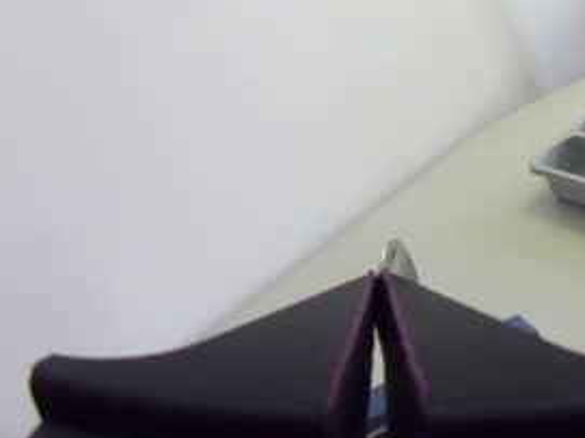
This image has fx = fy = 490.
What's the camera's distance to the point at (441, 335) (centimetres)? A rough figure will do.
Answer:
7
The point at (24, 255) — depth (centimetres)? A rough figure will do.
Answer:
67
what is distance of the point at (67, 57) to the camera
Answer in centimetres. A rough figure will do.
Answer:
63
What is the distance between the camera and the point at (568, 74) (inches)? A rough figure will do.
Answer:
37
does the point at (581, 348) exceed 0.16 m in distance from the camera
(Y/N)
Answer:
Y.
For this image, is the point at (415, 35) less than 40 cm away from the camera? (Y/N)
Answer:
N.
